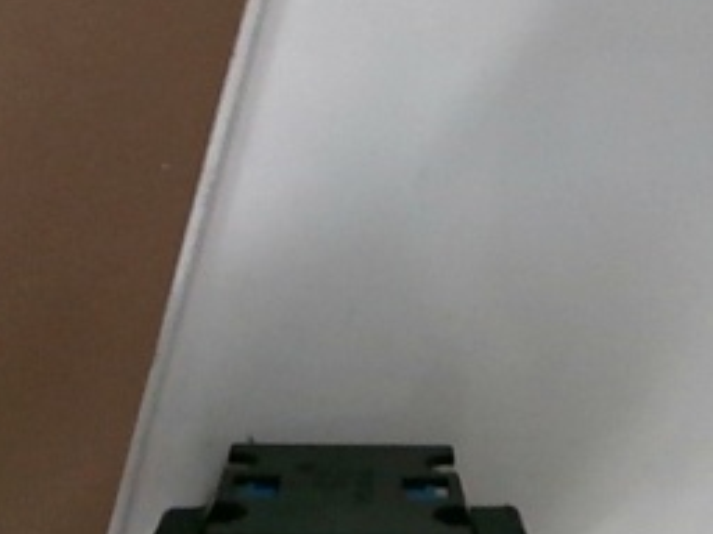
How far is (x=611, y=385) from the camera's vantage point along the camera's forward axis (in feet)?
0.545

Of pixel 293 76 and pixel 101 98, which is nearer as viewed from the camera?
pixel 293 76

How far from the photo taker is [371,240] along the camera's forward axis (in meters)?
0.158

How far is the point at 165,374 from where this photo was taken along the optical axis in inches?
6.46

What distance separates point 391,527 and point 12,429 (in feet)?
0.742

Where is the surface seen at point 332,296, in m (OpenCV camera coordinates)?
(-0.003, 0.004, 0.161)

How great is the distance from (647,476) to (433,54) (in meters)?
0.075

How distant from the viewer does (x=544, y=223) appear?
6.23 inches

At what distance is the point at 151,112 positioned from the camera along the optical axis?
30.5 cm

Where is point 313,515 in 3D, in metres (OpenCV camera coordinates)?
(-0.005, 0.032, 0.142)

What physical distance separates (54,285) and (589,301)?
20.1 centimetres

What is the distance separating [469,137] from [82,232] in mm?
188

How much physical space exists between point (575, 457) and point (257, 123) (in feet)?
0.234

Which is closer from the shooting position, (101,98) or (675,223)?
(675,223)

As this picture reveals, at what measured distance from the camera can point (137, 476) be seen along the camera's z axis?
6.66 inches

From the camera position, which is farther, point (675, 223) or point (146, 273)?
point (146, 273)

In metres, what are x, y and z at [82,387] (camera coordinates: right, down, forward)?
(-0.082, 0.036, 0.332)

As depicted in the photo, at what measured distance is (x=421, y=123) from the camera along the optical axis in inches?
6.04

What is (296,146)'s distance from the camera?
15.4 centimetres

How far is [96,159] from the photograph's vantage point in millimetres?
309

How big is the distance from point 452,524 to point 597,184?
5.2 cm
